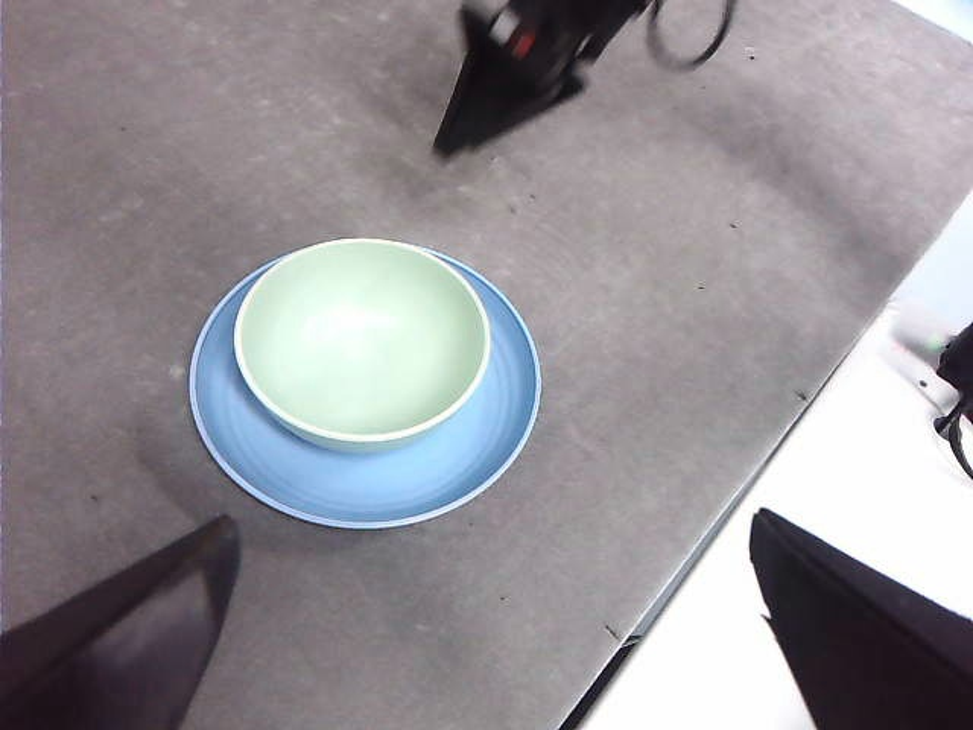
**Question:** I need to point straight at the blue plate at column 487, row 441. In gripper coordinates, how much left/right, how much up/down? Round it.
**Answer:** Move 1 cm to the left and 11 cm down.

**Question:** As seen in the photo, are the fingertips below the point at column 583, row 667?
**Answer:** No.

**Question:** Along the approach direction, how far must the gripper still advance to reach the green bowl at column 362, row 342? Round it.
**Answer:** That'd be 31 cm.

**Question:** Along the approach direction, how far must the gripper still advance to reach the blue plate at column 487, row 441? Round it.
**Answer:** That'd be 26 cm.

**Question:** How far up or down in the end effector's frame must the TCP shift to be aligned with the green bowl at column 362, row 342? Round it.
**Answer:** The gripper should go 7 cm down.

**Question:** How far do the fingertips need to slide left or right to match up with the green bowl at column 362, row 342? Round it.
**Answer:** 9 cm to the left, roughly.

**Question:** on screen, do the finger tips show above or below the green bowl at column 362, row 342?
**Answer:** The finger tips appear below the green bowl at column 362, row 342 in the image.

